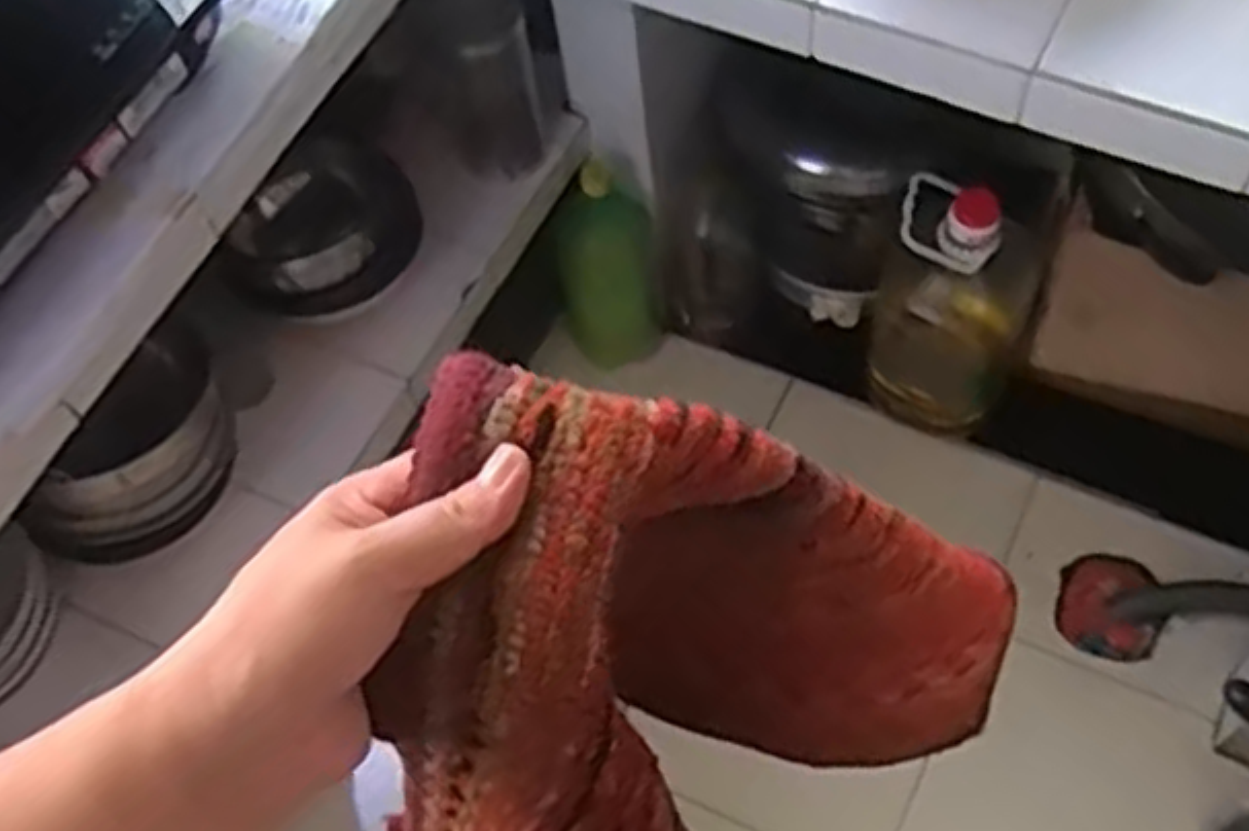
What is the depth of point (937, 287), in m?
1.29
